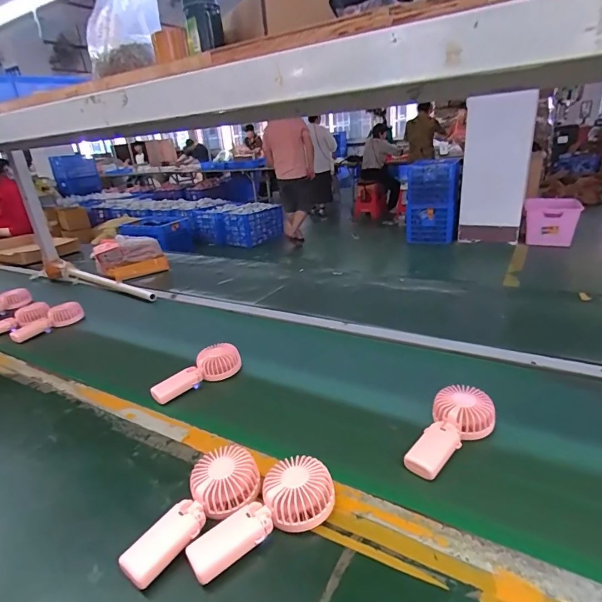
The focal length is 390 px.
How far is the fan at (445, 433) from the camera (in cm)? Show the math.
Endpoints: (476, 388), (428, 481)
Real size ≈ 15.5 cm
Size in pixels = sqrt((476 - 428)^2 + (481 - 388)^2) = 105 px
Depth = focal length * real size / size in pixels = 390 * 15.5 / 105 = 57.6 cm
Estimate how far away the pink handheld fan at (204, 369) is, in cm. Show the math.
Endpoints: (149, 391), (240, 354)
Real size ≈ 19.7 cm
Size in pixels = sqrt((240 - 149)^2 + (391 - 354)^2) = 98 px
Depth = focal length * real size / size in pixels = 390 * 19.7 / 98 = 78.4 cm
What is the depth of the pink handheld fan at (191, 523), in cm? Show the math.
Endpoints: (119, 567), (253, 458)
Real size ≈ 21.3 cm
Size in pixels = sqrt((253 - 119)^2 + (567 - 458)^2) = 173 px
Depth = focal length * real size / size in pixels = 390 * 21.3 / 173 = 48.0 cm
